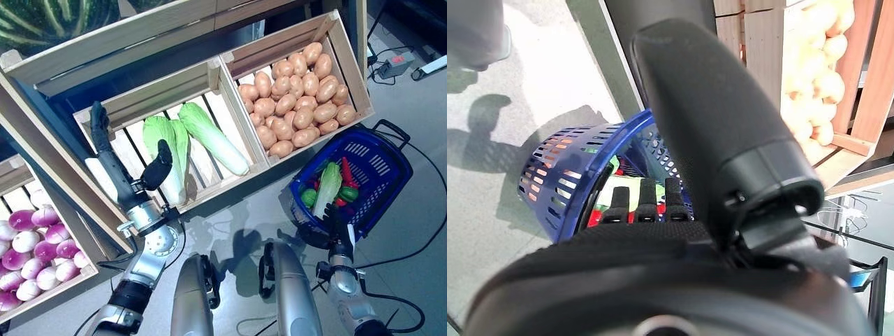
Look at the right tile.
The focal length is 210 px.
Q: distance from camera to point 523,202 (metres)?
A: 0.512 m.
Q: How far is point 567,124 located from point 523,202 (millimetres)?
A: 216 mm.
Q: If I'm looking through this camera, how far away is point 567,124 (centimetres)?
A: 52.2 cm.
